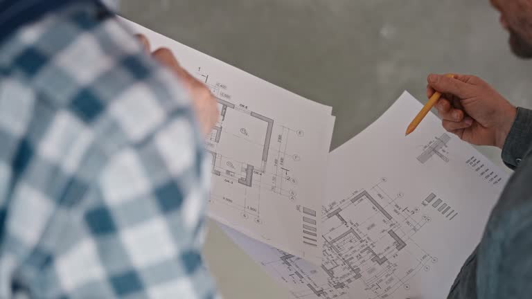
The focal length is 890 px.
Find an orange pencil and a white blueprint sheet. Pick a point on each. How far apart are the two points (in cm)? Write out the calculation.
Orange pencil: pixel (424, 110), depth ≈ 106.5 cm
White blueprint sheet: pixel (262, 152), depth ≈ 105.3 cm
Offset in the image plane ≈ 19.9 cm
Depth offset = 106.5 − 105.3 = 1.2 cm
Distance = √(offset in the image plane² + depth offset²) = √(19.9² + 1.2²) = 19.9 cm
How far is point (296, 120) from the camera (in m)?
1.09
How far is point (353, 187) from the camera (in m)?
1.08
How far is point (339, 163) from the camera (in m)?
1.09
